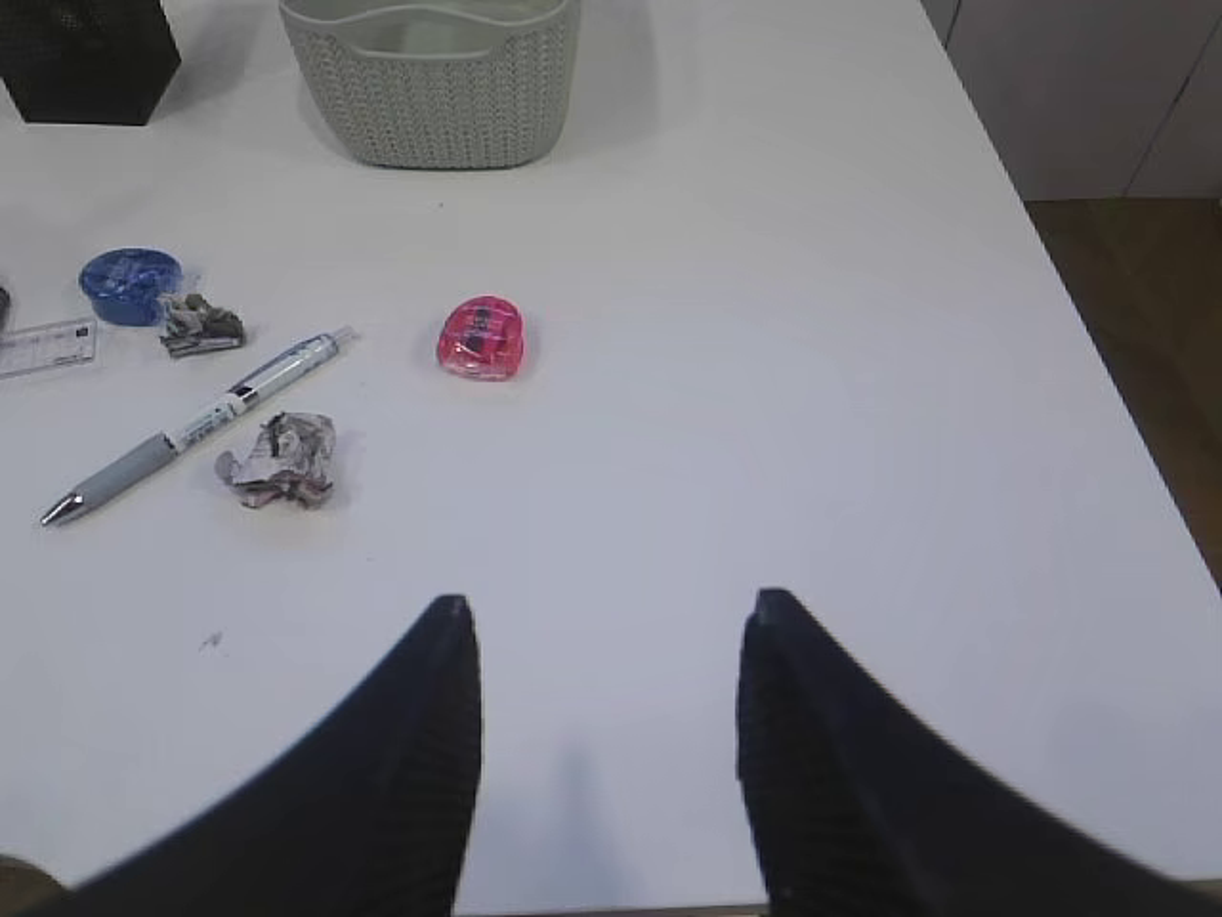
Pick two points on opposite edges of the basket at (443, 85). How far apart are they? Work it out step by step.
Real size ~ 13.5 cm
Edge pixels: (308, 85), (569, 85)
Apparent size = 569 - 308 = 261 px
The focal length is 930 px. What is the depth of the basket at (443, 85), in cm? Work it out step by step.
Depth = focal length * real size / apparent size = 930 * 13.5 / 261 = 48.1 cm
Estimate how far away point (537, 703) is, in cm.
33.8
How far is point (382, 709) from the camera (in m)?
0.088
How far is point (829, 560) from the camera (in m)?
0.375
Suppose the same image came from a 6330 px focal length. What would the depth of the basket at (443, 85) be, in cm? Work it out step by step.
Depth = focal length * real size / apparent size = 6330 * 13.5 / 261 = 327.4 cm
